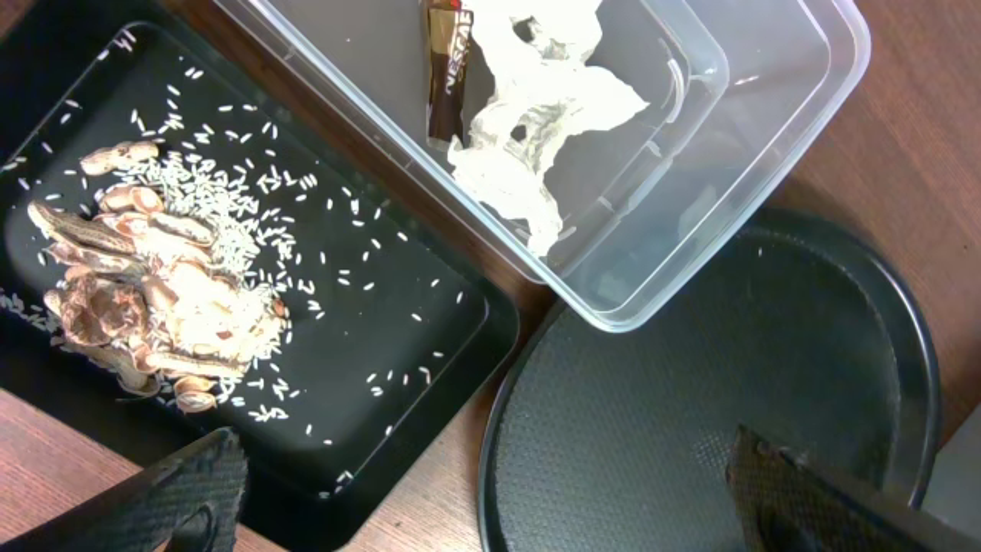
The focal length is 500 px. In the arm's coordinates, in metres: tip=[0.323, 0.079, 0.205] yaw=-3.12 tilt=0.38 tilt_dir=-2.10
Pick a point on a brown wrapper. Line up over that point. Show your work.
Brown wrapper: at (454, 55)
Where the gripper would land: (419, 286)
Gap right in the picture: about 0.016 m
Gap up in the picture: about 0.124 m
Picture right, in the arm's axes = (cos(yaw), sin(yaw)) = (cos(-3.12), sin(-3.12)) = (-1.000, -0.022)
Picture up, in the arm's axes = (-sin(yaw), cos(yaw)) = (0.022, -1.000)
Move = gap right * picture right + gap up * picture up = 0.016 * (-1.000, -0.022) + 0.124 * (0.022, -1.000) = (-0.013, -0.124) m
Target = tip + move = (0.323, 0.079) + (-0.013, -0.124) = (0.310, -0.045) m
Distance to move = sqrt((-0.013)^2 + (-0.124)^2) = 0.125 m
Lined up before the move (within 0.02 m)? 0.125 >= 0.02, so no
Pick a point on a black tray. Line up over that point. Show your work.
Black tray: at (365, 339)
Where the gripper would land: (419, 286)
Gap right in the picture: about -0.034 m
Gap up in the picture: about -0.031 m
Picture right, in the arm's axes = (cos(yaw), sin(yaw)) = (cos(-3.12), sin(-3.12)) = (-1.000, -0.022)
Picture up, in the arm's axes = (-sin(yaw), cos(yaw)) = (0.022, -1.000)
Move = gap right * picture right + gap up * picture up = -0.034 * (-1.000, -0.022) + (-0.031) * (0.022, -1.000) = (0.033, 0.032) m
Target = tip + move = (0.323, 0.079) + (0.033, 0.032) = (0.356, 0.111) m
Distance to move = sqrt(0.033^2 + 0.032^2) = 0.046 m
Lined up before the move (within 0.02 m)? 0.046 >= 0.02, so no
